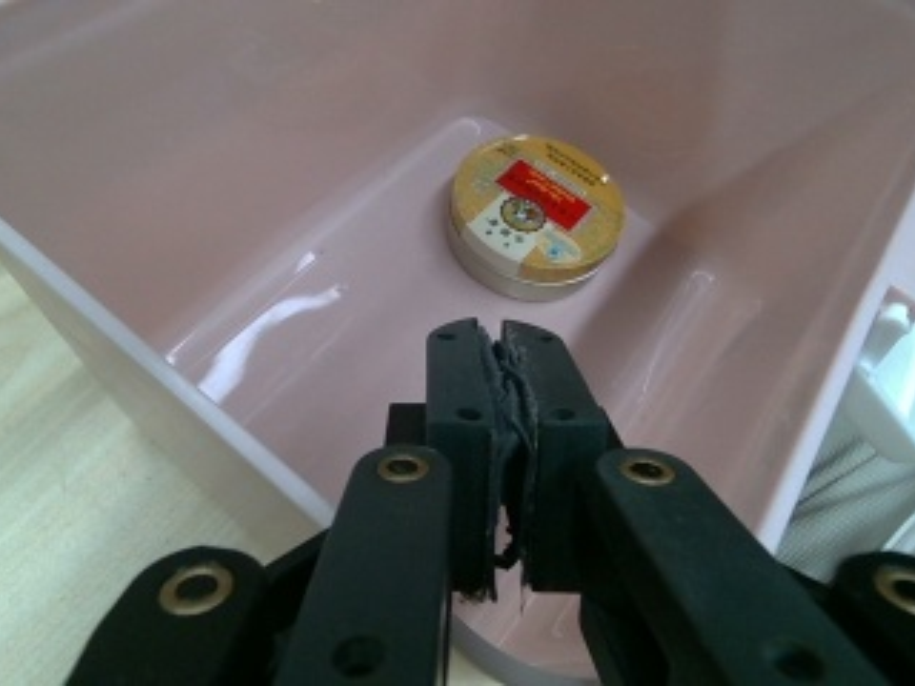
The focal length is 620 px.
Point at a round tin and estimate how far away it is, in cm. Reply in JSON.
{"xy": [536, 195], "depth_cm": 24.1}
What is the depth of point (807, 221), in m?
0.219
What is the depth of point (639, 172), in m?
0.263
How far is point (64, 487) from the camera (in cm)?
19.4
